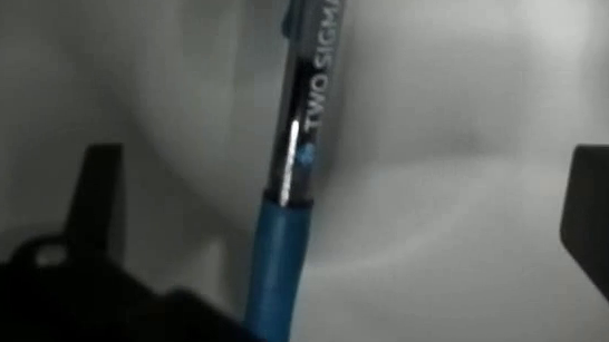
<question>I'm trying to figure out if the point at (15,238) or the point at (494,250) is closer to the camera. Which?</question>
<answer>point at (15,238)</answer>
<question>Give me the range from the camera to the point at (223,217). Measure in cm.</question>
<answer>19.4</answer>
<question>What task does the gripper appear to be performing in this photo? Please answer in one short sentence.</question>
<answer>The gripper appears to be positioned to pick up or release a pen.</answer>
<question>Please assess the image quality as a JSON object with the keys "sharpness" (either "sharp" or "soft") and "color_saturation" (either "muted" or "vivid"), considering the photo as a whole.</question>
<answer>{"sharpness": "soft", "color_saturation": "muted"}</answer>
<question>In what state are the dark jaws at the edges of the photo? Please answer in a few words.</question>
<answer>Open and spread apart</answer>
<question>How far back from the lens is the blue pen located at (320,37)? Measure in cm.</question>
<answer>15.9</answer>
